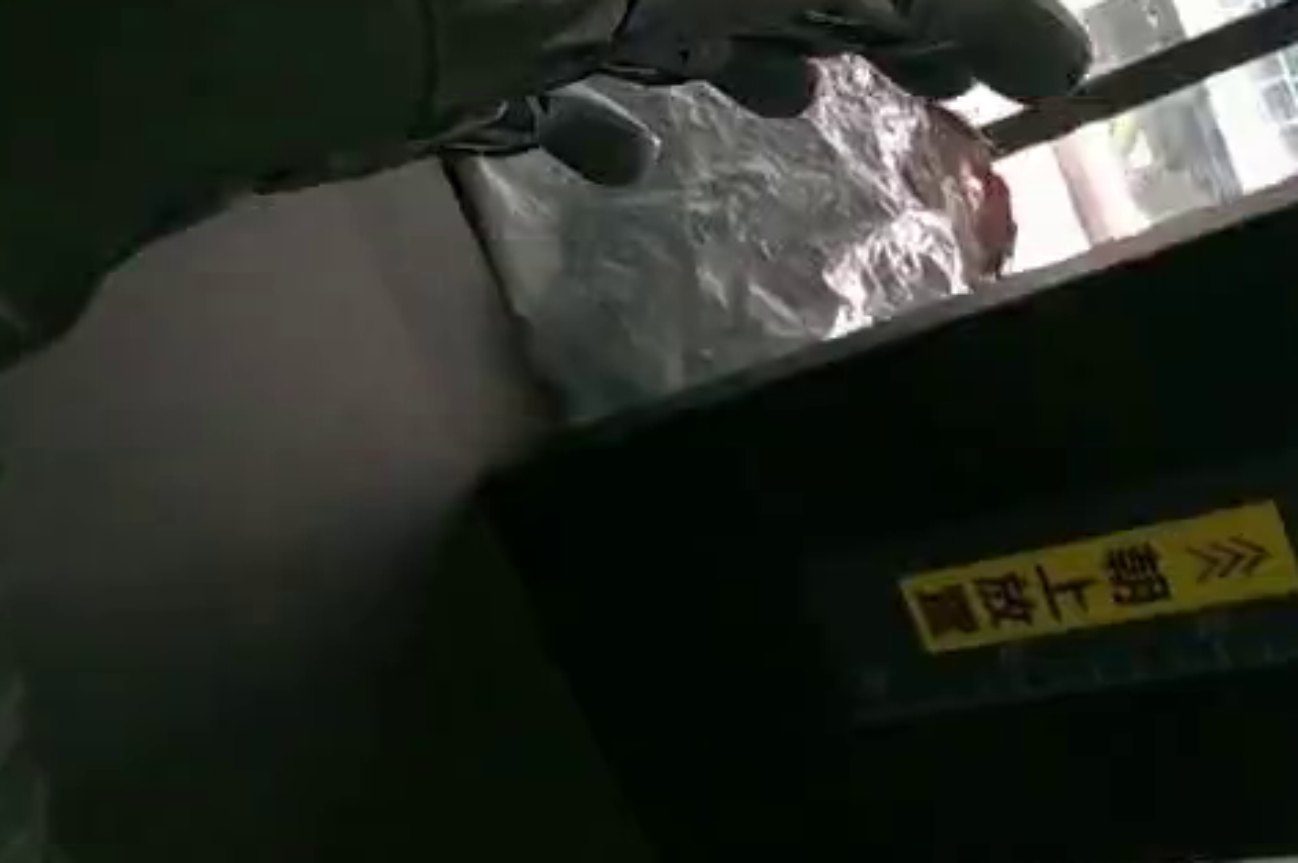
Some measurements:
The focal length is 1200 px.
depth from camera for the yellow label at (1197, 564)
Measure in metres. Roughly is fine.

It's roughly 0.24 m from the lens.

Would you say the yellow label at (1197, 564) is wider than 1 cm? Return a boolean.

True

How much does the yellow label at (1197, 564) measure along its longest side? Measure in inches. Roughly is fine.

I'd guess 3 in.

